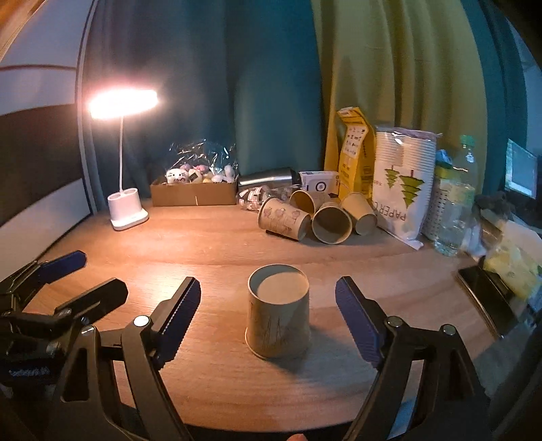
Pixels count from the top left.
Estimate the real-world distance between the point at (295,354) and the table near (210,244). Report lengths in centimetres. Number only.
26.4
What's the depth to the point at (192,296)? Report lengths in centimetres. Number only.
10.2
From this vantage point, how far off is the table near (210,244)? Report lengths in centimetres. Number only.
38.8
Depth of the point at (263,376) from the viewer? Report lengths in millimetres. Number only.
165
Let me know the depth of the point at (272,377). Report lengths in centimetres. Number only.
16.3
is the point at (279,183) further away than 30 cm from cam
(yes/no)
yes
